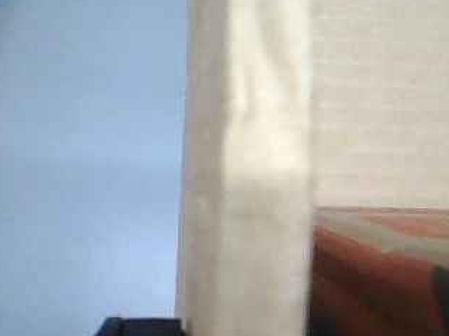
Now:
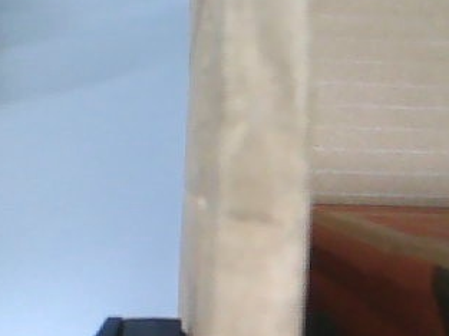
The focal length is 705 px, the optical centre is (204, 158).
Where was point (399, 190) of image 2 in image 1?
[393, 191]
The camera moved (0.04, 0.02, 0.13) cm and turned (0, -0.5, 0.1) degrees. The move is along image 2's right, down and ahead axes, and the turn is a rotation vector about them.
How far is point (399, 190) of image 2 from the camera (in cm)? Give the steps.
Match in image 1: (393, 191)
Lens distortion: small
Corrected for the turn = (393, 191) rotated by (0, 0.5, -0.1) degrees = (400, 191)
Shift in x = 400 - 399 = 1 px, too small to triangulate
Depth: about 25.9 cm
